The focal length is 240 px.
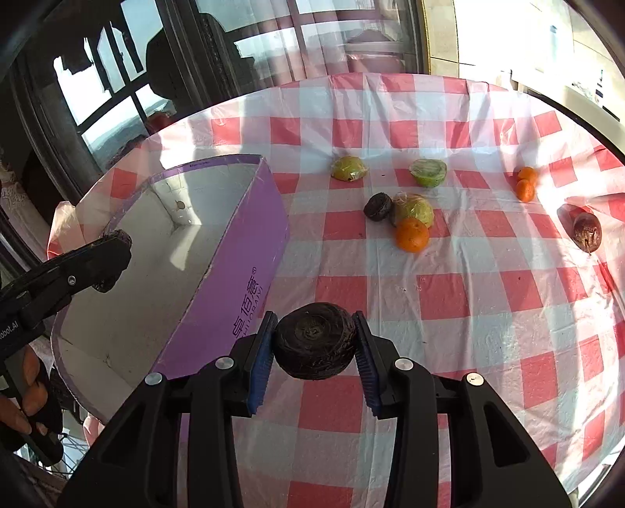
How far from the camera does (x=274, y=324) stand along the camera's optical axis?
110 millimetres

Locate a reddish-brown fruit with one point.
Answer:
(587, 231)

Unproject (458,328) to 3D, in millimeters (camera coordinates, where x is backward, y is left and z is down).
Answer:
(-206, -146, 69)

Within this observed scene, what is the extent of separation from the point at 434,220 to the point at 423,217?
0.034 metres

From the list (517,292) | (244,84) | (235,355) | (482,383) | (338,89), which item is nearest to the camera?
(482,383)

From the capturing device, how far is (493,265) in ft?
0.774

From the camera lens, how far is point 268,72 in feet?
1.659

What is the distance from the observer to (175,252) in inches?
14.19

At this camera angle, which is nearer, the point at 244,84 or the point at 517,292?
the point at 517,292

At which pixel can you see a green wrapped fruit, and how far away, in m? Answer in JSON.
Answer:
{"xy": [416, 209], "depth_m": 0.277}

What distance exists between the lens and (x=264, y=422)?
0.187 meters

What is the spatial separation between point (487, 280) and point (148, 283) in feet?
1.608

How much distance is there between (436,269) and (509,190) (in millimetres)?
250

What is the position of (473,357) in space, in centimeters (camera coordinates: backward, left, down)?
(-18.3, -15.6, 9.5)

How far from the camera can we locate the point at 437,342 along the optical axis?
0.203m

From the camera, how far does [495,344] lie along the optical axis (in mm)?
183

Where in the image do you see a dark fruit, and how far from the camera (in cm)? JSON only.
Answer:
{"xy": [378, 206], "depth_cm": 29.9}

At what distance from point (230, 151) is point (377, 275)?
0.353m

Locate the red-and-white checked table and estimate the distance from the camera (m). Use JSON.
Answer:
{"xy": [449, 297], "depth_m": 0.228}

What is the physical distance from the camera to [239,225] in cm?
19.5

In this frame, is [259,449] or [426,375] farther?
[259,449]
